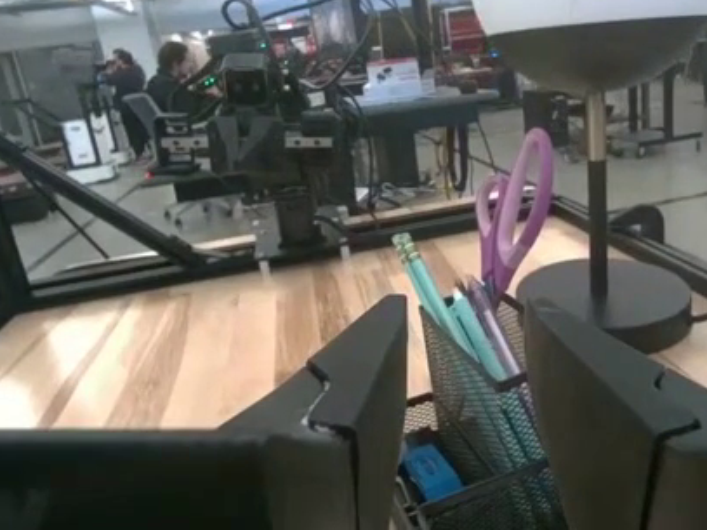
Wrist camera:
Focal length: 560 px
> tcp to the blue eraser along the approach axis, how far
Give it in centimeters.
15.7 cm
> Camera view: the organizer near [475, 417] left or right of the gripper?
Right
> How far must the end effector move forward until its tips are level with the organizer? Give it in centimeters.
14.9 cm
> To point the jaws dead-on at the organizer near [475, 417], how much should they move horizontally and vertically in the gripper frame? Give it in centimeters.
2.2 cm right / 14.9 cm down
